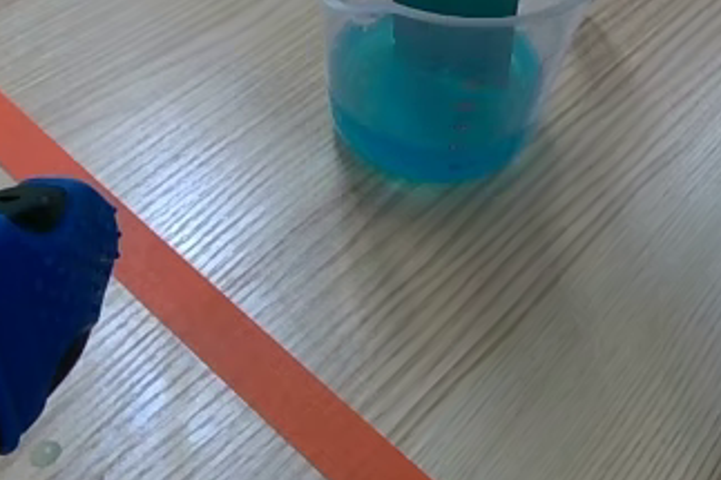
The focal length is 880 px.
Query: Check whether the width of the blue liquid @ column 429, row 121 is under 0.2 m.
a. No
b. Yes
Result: b
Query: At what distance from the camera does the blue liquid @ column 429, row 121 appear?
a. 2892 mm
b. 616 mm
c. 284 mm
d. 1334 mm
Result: c
